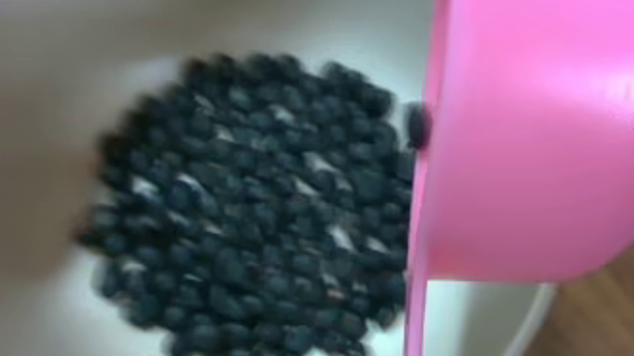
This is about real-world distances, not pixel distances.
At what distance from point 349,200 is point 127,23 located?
0.089m

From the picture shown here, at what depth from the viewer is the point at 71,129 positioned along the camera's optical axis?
0.692 ft

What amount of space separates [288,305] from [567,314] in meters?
0.131

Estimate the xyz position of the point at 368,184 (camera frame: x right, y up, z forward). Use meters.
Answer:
(0.018, -0.003, 0.214)

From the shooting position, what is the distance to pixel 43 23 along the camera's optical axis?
19.0 centimetres

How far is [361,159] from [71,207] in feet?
0.309

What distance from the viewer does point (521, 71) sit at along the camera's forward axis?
0.245ft

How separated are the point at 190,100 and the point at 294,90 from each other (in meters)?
0.035

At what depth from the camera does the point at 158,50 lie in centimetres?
22.4

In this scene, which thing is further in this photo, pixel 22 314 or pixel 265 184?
pixel 265 184

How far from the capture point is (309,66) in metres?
0.233

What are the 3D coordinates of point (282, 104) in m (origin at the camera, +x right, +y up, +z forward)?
(-0.011, 0.025, 0.227)

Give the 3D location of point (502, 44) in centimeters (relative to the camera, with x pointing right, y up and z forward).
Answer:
(2.3, 1.6, 7.5)

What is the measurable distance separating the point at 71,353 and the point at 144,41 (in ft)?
0.333

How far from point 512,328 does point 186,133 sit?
0.418 feet

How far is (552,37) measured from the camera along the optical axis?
0.074 meters

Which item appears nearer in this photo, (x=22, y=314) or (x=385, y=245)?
(x=22, y=314)

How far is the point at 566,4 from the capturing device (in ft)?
0.239

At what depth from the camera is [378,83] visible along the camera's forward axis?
0.230 m

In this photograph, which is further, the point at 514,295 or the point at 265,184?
the point at 265,184

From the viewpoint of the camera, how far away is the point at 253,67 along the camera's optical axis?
23.0cm
